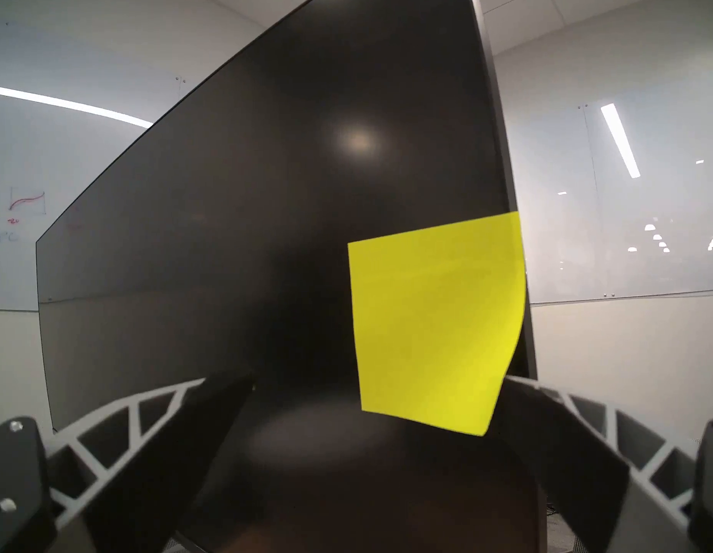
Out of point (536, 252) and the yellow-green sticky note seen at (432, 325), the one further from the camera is point (536, 252).
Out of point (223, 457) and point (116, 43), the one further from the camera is point (116, 43).
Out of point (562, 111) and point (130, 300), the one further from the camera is point (562, 111).
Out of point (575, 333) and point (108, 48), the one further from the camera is point (575, 333).
